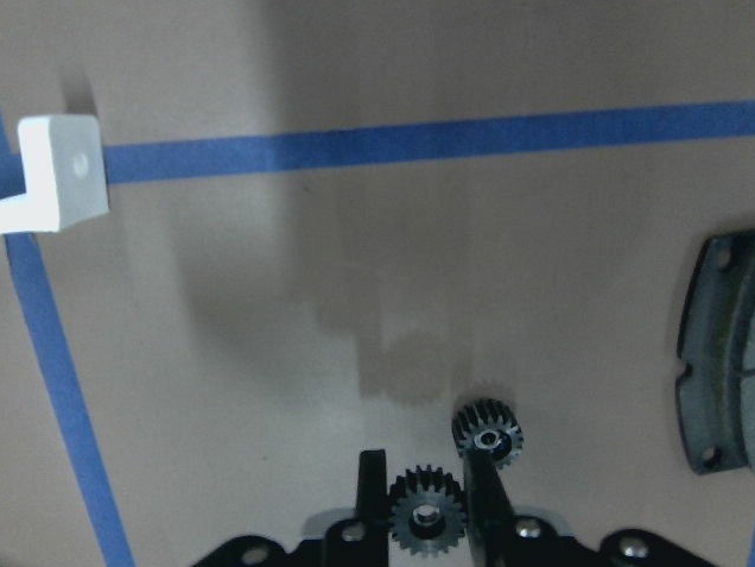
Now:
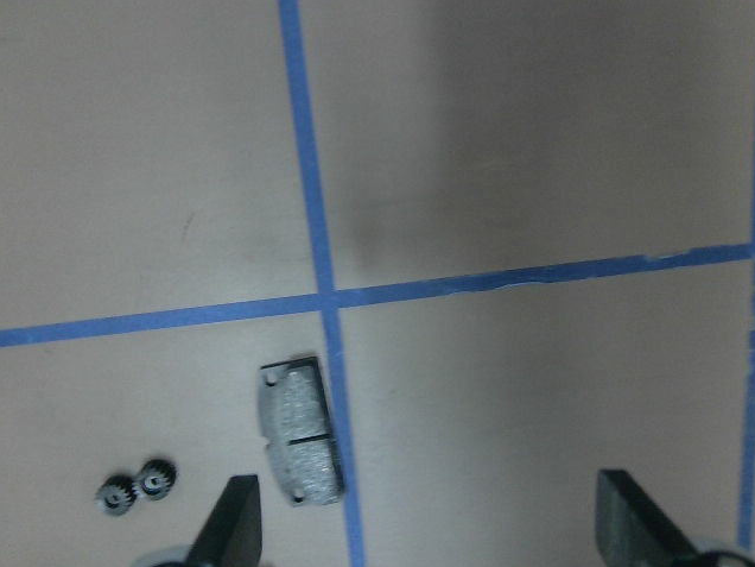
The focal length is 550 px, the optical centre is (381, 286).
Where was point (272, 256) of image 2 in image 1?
out of view
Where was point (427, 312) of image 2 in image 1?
out of view
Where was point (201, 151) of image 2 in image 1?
out of view
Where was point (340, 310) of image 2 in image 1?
out of view
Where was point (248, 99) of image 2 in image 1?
out of view
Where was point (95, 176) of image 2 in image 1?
out of view
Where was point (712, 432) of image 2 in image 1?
out of view
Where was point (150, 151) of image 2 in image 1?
out of view
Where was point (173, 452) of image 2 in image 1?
[507, 386]
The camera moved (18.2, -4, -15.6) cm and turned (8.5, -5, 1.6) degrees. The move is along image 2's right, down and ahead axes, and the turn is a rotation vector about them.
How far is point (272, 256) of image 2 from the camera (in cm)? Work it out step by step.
Match in image 1: out of view, so can't triangulate
Depth ≈ 30.3 cm
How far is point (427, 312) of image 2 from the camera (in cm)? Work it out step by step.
Match in image 1: out of view, so can't triangulate
Depth ≈ 31.0 cm
